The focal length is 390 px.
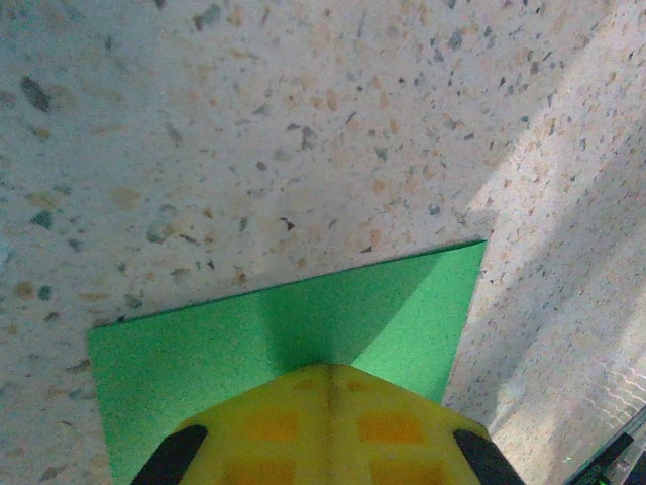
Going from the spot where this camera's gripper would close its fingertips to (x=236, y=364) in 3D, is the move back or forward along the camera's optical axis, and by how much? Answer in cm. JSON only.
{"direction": "back", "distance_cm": 1.7}

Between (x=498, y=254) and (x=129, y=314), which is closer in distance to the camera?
(x=129, y=314)

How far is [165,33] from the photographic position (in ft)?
0.159

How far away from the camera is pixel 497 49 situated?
0.267 ft

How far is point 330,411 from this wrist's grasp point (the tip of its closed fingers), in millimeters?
25

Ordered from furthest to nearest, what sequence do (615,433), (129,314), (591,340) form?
(615,433) > (591,340) > (129,314)

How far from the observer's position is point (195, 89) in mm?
53

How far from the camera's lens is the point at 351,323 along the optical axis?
90 millimetres

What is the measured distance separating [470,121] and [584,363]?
0.204m

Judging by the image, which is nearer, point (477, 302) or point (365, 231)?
point (365, 231)

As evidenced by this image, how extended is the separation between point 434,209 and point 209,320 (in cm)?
5.5

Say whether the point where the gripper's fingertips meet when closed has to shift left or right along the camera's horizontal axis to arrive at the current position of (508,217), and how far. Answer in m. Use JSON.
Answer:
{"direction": "right", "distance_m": 0.051}

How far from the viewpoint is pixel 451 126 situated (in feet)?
0.273

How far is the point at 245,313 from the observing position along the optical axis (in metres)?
0.072

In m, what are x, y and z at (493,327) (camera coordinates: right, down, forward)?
(0.059, 0.030, 0.135)

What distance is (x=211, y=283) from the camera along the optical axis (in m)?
0.066

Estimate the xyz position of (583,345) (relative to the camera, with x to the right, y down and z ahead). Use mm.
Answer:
(138, 55, 206)

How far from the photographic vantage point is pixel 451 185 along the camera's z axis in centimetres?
9.1

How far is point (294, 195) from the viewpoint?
6.8 cm

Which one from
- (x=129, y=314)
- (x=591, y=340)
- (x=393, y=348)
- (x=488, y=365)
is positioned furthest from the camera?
(x=591, y=340)

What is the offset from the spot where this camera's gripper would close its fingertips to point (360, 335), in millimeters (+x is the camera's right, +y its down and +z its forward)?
(8, -12, 1)

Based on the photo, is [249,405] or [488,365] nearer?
[249,405]

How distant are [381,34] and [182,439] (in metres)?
0.073

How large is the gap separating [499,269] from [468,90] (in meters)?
0.060

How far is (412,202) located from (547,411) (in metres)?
0.199

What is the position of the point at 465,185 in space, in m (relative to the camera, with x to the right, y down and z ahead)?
(0.034, -0.014, 0.094)

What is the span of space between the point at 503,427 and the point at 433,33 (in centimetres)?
18.3
